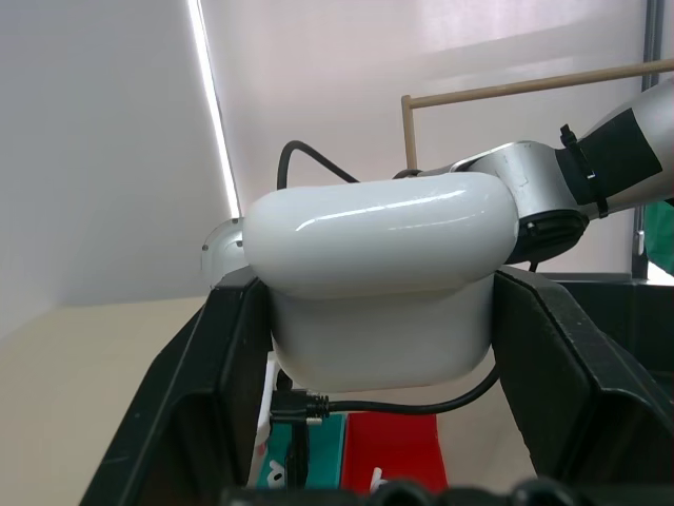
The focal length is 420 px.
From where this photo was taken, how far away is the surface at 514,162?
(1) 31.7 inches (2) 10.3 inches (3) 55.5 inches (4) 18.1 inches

(2)

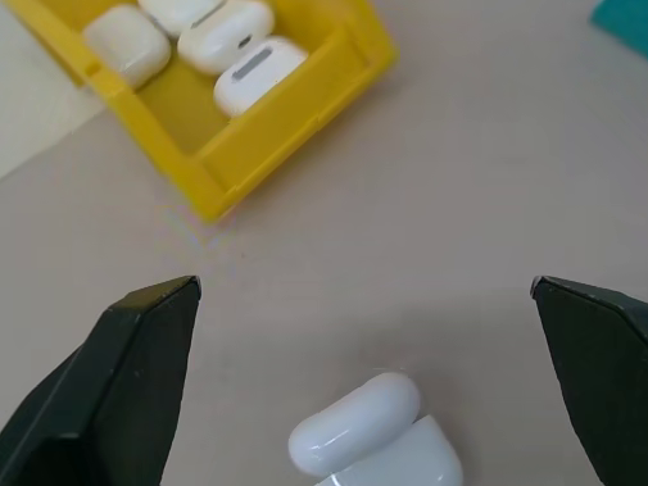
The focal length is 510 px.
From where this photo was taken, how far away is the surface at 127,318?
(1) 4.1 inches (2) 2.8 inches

(2)

